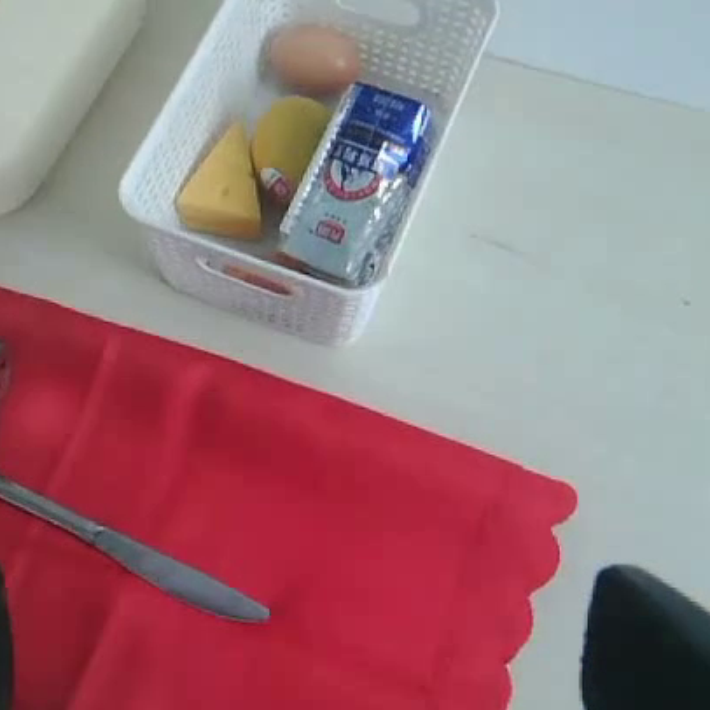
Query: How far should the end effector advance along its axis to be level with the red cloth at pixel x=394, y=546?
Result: It's 293 millimetres.
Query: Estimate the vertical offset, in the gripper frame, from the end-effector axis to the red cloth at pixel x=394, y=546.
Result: You'd move 165 millimetres down.
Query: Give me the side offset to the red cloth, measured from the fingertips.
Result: Just about 56 millimetres to the right.
